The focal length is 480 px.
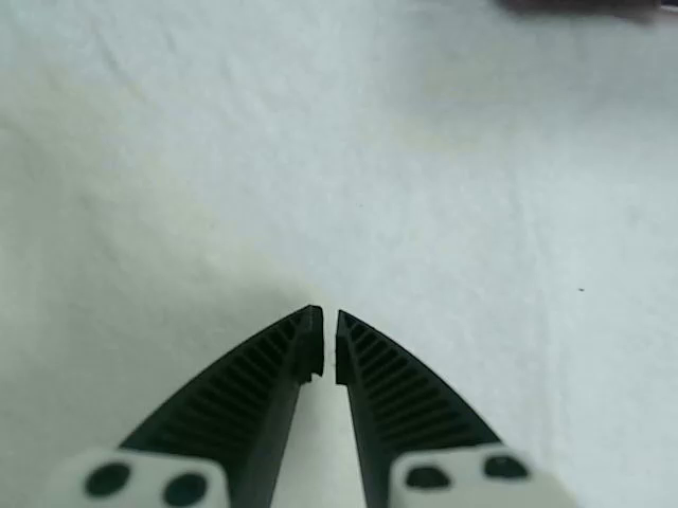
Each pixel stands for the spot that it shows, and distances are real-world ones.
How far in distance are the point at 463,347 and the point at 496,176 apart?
0.05 m

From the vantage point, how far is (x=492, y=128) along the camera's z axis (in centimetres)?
15.1

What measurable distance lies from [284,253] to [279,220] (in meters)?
0.01

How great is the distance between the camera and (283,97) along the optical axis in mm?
150

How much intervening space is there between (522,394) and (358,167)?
3.28 inches

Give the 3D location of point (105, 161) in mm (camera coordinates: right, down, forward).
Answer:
(-74, -28, 145)

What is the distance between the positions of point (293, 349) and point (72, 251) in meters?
0.08

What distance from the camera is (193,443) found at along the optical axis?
0.08 meters

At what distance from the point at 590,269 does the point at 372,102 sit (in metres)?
0.09

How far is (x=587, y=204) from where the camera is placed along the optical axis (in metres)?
0.15

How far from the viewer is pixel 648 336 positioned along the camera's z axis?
144 millimetres

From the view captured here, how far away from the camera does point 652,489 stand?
0.451 feet

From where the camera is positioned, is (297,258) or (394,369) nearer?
(394,369)

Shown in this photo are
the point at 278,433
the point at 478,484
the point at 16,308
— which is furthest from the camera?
the point at 16,308

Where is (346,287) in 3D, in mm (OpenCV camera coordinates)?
(-1, 10, 143)

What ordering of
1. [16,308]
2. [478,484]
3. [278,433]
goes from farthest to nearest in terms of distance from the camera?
[16,308]
[278,433]
[478,484]

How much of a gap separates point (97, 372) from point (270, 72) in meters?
0.10

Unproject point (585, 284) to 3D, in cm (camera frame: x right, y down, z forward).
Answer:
(7.1, 0.9, 14.5)

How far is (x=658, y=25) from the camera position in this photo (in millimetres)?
157

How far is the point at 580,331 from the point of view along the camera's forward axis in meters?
0.14

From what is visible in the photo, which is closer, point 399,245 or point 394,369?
point 394,369

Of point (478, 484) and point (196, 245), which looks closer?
point (478, 484)

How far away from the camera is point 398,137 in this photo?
15.0cm
